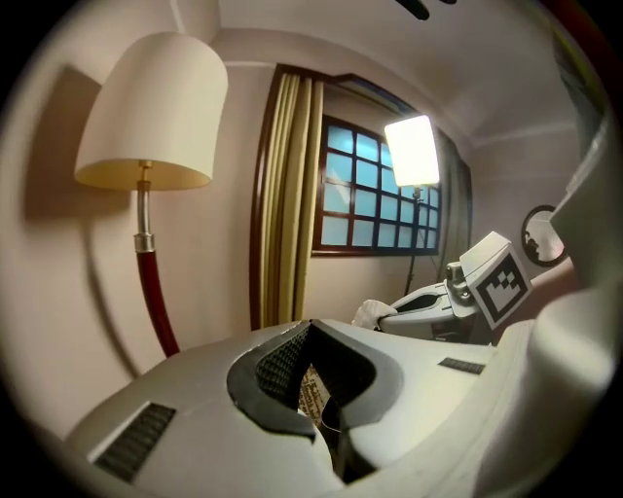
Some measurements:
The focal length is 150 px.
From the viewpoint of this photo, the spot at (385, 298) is 1372 millimeters away.
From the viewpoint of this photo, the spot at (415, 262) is 1450 millimeters away.
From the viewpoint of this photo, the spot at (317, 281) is 1122 millimeters away.
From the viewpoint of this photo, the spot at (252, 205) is 654 millimeters away.
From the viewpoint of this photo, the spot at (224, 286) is 673 millimeters away.
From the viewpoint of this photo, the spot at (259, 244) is 707 millimeters away.
